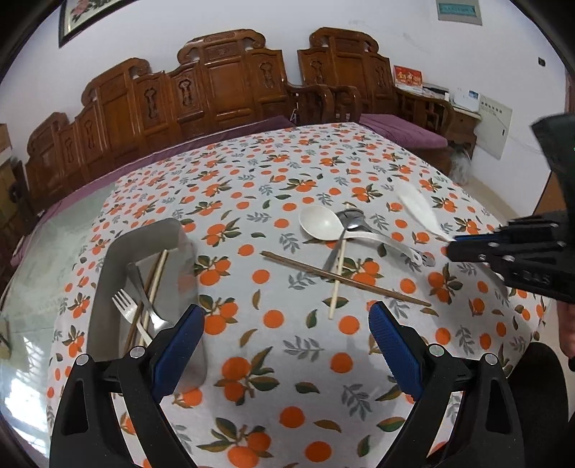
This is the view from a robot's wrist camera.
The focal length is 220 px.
**Question:** What is the depth value of the spot at (321,294)?
(1) 0.234 metres (2) 0.111 metres (3) 0.025 metres (4) 0.053 metres
**Answer:** 1

**Question:** More than 0.41 metres between the camera and the spot at (342,107)?
(1) Yes (2) No
**Answer:** 1

**Question:** Identify whichever of the spot at (374,113) and the spot at (227,198) lies farther from the camera.
(1) the spot at (374,113) (2) the spot at (227,198)
**Answer:** 1

**Question:** Distance of the spot at (393,321) from camera < 0.05 metres?
(1) Yes (2) No
**Answer:** 2

